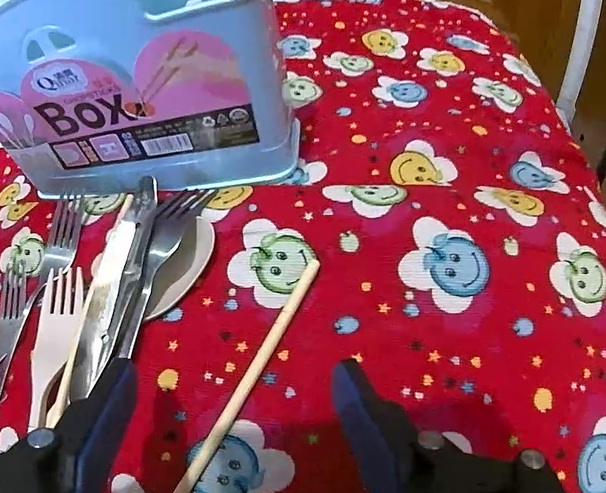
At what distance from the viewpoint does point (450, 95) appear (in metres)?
0.24

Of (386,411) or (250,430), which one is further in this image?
(250,430)

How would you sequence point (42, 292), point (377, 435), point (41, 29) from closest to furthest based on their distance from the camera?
point (377, 435), point (41, 29), point (42, 292)

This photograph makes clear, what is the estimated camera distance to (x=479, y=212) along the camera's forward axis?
6.36 inches

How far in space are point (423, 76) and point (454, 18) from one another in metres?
0.12

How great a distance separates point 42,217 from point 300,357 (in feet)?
0.58

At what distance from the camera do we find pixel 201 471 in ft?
0.38

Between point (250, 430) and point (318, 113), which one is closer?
point (250, 430)

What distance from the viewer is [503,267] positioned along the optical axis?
0.488 feet

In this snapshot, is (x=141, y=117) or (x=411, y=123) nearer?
(x=141, y=117)

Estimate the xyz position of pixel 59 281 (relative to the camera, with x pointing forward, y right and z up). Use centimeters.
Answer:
(15.7, -11.9, -1.6)

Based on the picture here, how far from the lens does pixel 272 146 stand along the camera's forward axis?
0.19 meters

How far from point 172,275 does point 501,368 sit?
145 millimetres

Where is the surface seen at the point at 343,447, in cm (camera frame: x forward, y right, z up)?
(11.8, 1.6, -6.9)

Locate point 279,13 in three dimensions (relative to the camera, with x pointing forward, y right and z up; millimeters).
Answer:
(313, -13, 224)

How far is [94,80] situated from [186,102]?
0.150ft

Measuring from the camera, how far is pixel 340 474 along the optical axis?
112 mm

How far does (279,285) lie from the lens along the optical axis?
0.521 ft

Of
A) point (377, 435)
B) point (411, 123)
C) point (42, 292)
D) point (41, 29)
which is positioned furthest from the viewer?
point (411, 123)

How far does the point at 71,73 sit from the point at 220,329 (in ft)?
0.45

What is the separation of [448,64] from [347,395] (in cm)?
26.6

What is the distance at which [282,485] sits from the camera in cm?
11.1

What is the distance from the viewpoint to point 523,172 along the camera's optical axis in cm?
19.6
